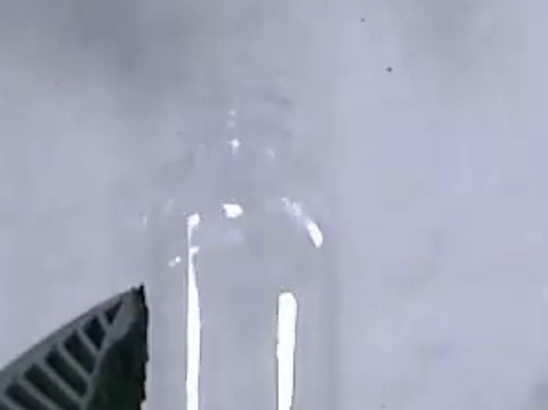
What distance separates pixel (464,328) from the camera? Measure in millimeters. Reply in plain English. The distance from the camera to pixel (464,328) is 193 millimeters.
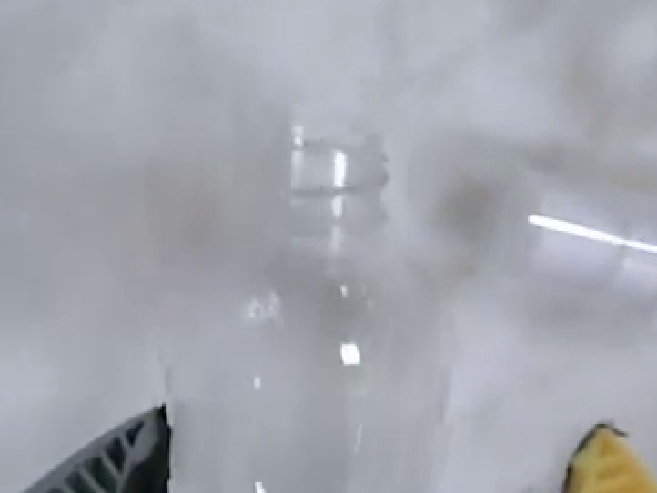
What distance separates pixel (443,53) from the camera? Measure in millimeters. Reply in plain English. The distance from the camera to pixel (443,53) is 136 millimeters.
